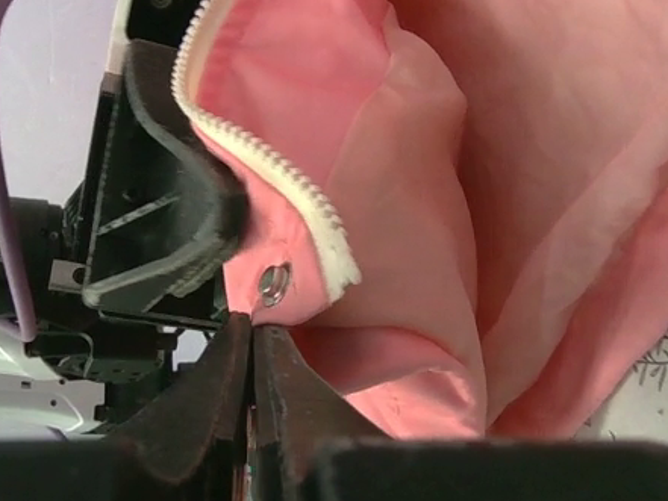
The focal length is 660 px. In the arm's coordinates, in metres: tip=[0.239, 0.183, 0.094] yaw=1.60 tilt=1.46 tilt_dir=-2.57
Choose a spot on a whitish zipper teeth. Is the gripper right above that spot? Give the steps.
Whitish zipper teeth: at (238, 141)
Going straight down, the gripper lands at: (364, 323)
Gap right in the picture ≈ 0.002 m
Gap up in the picture ≈ 0.042 m
Picture right, in the arm's axes = (cos(yaw), sin(yaw)) = (cos(1.60), sin(1.60)) = (-0.029, 1.000)
Picture up, in the arm's axes = (-sin(yaw), cos(yaw)) = (-1.000, -0.029)
Move = gap right × picture right + gap up × picture up = 0.002 × (-0.029, 1.000) + 0.042 × (-1.000, -0.029) = (-0.042, 0.001) m
Goal = tip + move = (0.239, 0.183) + (-0.042, 0.001) = (0.197, 0.184) m
Length of the move = √((-0.042)² + 0.001²) = 0.042 m
Lined up (within 0.02 m)? 0.042 ≥ 0.02, so no
